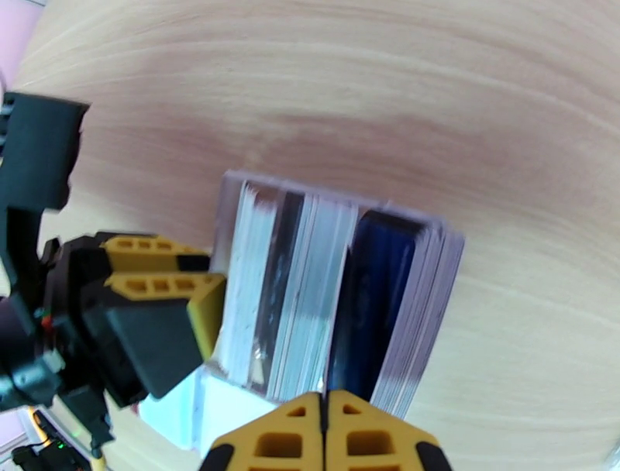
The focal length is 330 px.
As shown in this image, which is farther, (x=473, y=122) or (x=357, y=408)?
(x=473, y=122)

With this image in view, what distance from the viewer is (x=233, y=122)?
18.9 cm

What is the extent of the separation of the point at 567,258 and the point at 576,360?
0.244 ft

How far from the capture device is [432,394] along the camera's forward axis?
0.178 meters

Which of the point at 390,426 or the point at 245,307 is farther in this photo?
the point at 245,307

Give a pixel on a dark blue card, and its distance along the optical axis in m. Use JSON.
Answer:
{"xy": [375, 311], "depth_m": 0.105}

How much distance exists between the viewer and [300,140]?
0.181m

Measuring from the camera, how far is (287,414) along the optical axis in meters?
0.075

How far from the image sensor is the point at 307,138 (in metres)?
0.180

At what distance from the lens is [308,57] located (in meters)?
0.174

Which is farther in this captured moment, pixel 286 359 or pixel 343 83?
pixel 343 83

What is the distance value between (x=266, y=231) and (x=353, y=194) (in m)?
0.068

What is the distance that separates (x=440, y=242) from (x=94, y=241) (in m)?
0.161

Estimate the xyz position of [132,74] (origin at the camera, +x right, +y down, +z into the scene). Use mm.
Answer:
(-157, -140, 206)

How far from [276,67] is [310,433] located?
19.2 centimetres

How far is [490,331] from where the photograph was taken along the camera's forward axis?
0.167 m

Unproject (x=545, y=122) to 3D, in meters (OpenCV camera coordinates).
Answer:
(0.133, -0.071, 0.145)

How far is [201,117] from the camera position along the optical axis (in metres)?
0.194
